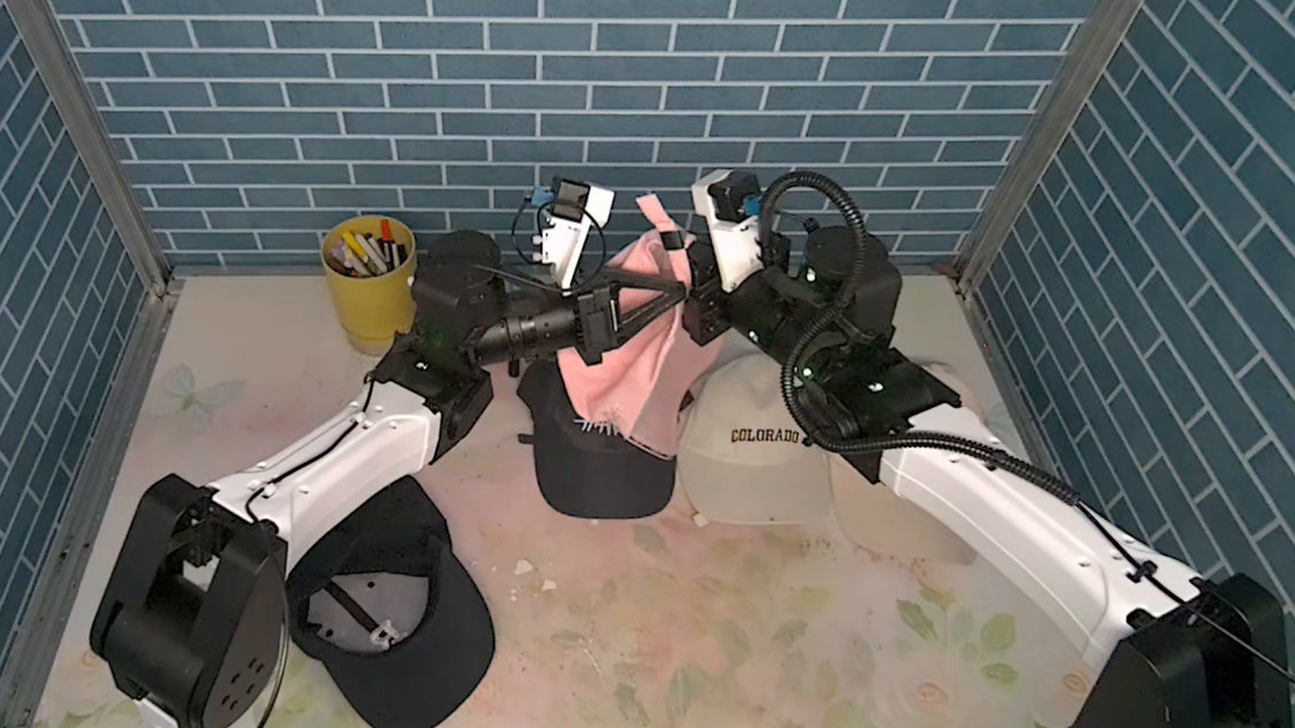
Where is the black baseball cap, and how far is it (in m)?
(383, 594), 0.916 m
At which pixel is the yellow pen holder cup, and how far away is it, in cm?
(366, 286), 104.8 cm
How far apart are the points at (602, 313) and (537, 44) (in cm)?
45.6
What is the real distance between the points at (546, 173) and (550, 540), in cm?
48.2
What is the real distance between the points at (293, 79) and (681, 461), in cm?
65.3
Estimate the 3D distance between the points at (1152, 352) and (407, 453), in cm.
81.2
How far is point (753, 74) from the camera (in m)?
1.027
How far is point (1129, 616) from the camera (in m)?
0.448
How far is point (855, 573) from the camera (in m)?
0.944
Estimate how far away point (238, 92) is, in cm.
104.4
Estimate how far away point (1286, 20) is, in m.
0.753
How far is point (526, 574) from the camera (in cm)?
94.2
